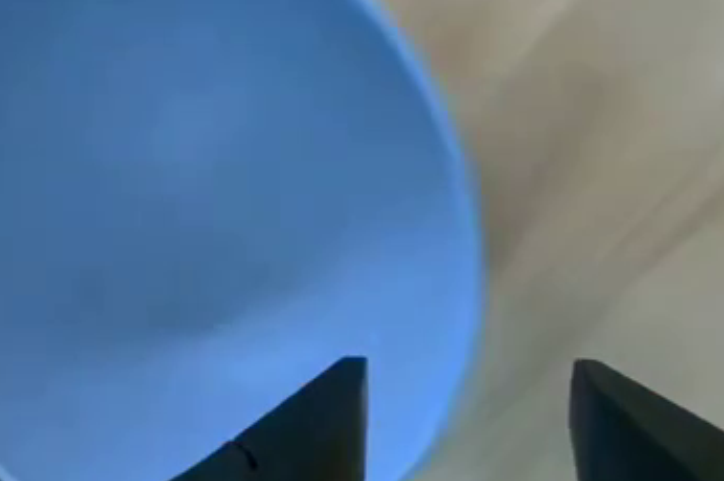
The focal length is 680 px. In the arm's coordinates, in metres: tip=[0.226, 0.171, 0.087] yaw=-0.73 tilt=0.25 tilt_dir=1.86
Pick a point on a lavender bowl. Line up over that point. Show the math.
Lavender bowl: at (164, 187)
Going straight down, the gripper lands at: (525, 271)
Offset right in the picture ≈ -0.105 m
Offset up in the picture ≈ 0.026 m
Picture right, in the arm's axes = (cos(yaw), sin(yaw)) = (cos(-0.73), sin(-0.73)) = (0.745, -0.667)
Picture up, in the arm's axes = (-sin(yaw), cos(yaw)) = (0.667, 0.745)
Move = offset right × picture right + offset up × picture up = -0.105 × (0.745, -0.667) + 0.026 × (0.667, 0.745) = (-0.061, 0.089) m
New position = tip + move = (0.226, 0.171) + (-0.061, 0.089) = (0.165, 0.260) m
Distance to move = √((-0.061)² + 0.089²) = 0.108 m
Lined up before the move (within 0.02 m)? 0.108 ≥ 0.02, so no
